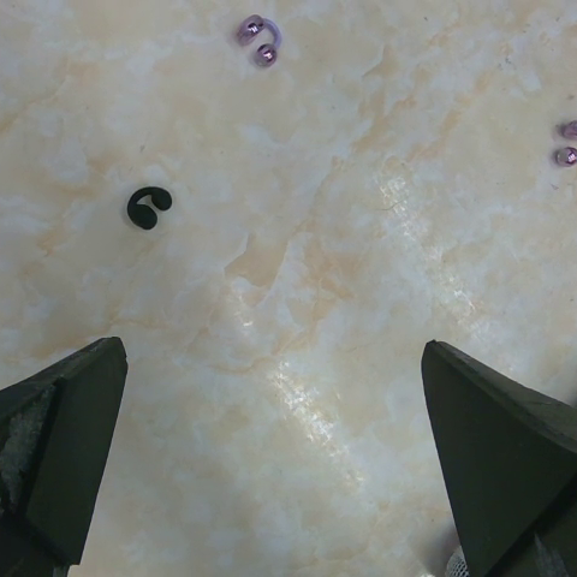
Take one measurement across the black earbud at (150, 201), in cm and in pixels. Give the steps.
Real span ~ 2.6 cm
Endpoints: (133, 223), (161, 189)
Apparent span = sqrt((161 - 133)**2 + (223 - 189)**2) = 44 px
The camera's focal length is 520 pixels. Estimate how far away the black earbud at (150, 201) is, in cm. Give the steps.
Distance = focal length * real span / apparent span = 520 * 2.6 / 44 = 30.7 cm
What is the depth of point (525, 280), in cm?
34.1
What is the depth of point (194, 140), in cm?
31.5
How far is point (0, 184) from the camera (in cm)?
30.2
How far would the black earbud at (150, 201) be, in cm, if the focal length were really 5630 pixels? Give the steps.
Distance = focal length * real span / apparent span = 5630 * 2.6 / 44 = 332.7 cm
